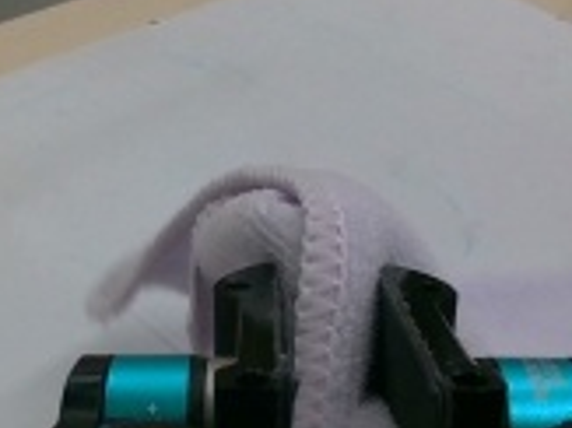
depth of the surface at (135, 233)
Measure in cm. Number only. 27.1
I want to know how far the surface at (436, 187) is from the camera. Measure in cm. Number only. 31.6
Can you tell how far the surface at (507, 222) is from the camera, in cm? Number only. 30.3
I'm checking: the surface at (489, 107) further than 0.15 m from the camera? yes
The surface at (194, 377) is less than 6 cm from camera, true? no
